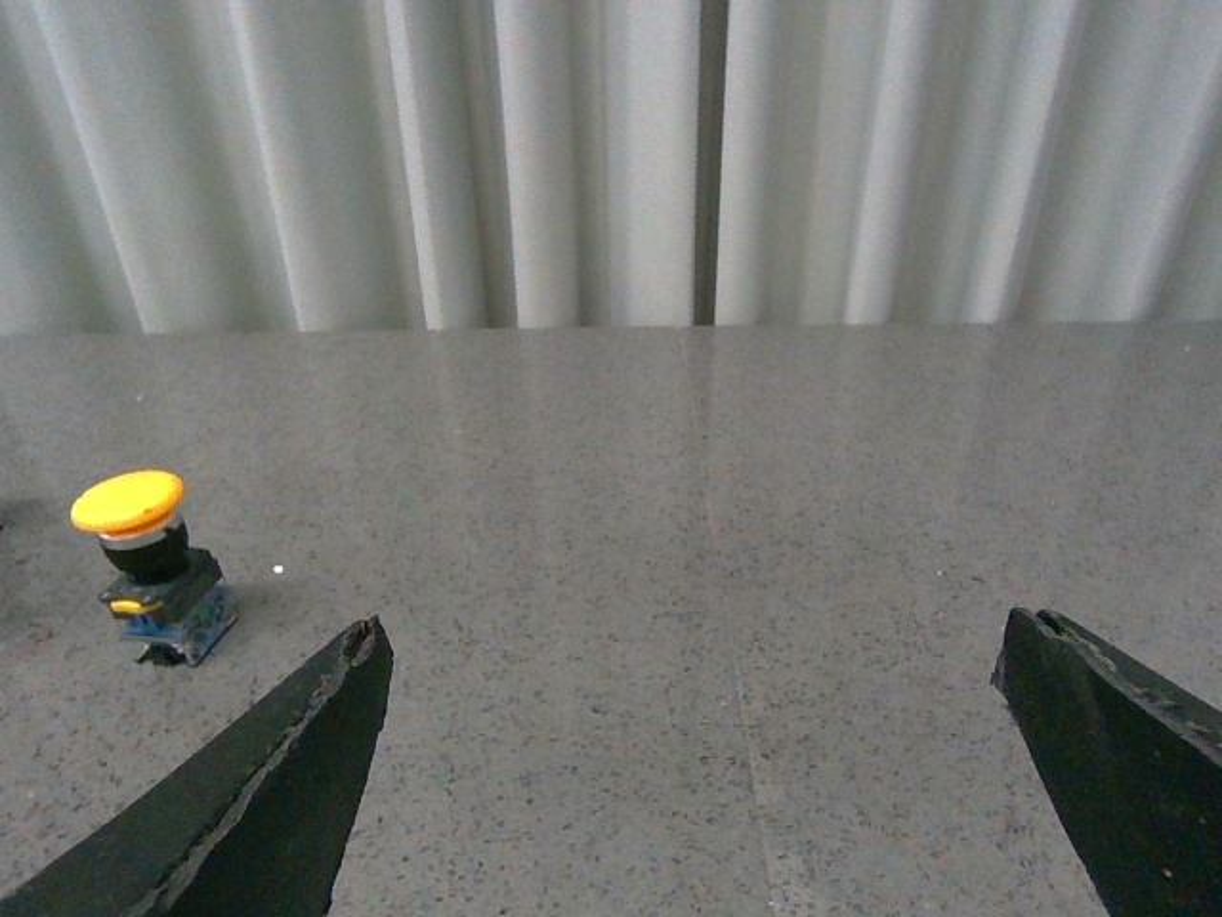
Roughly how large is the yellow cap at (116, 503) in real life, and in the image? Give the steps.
Real span ~ 3.8 cm
Edge pixels: (75, 503), (178, 503)
Apparent span = 178 - 75 = 103 px
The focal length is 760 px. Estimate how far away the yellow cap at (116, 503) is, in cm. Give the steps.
Depth = focal length * real span / apparent span = 760 * 3.8 / 103 = 28.0 cm
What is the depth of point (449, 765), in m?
0.276
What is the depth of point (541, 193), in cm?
64.0
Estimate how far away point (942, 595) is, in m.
0.355
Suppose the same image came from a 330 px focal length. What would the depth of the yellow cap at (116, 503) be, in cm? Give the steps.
Depth = focal length * real span / apparent span = 330 * 3.8 / 103 = 12.2 cm
